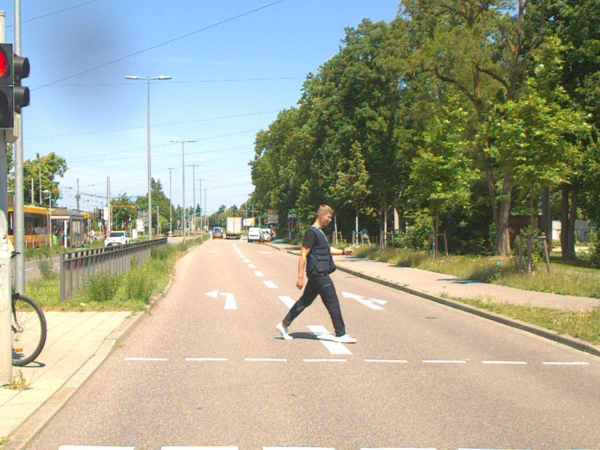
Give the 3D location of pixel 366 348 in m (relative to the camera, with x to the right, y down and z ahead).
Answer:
(0.85, 1.51, 10.80)

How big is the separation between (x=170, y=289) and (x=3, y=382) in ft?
43.4

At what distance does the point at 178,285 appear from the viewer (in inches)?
890

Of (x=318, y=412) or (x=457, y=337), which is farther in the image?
(x=457, y=337)

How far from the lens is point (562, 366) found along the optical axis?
977 cm

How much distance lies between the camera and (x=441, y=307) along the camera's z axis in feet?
55.8

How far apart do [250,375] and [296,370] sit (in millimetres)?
661

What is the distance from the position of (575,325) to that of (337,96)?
4914 cm

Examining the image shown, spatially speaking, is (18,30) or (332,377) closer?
(332,377)

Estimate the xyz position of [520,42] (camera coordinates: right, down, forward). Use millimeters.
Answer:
(9265, -7334, 36052)

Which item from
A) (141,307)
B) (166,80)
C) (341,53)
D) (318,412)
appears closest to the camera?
(318,412)

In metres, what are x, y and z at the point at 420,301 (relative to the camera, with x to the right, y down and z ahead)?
(2.59, 1.58, 18.30)

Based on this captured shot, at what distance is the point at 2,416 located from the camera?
640 centimetres

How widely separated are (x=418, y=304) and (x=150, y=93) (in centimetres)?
2693

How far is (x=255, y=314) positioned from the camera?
49.1 feet

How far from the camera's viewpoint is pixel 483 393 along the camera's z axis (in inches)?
321

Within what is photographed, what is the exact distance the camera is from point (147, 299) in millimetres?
15616

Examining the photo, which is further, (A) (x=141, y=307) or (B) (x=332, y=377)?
(A) (x=141, y=307)

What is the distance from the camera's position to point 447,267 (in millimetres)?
27802

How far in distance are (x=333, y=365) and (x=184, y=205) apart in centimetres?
6139

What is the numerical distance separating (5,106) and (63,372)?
8.95ft

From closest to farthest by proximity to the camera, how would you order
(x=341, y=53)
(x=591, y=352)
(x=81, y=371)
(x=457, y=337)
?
(x=81, y=371) → (x=591, y=352) → (x=457, y=337) → (x=341, y=53)

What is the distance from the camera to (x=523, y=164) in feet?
71.0
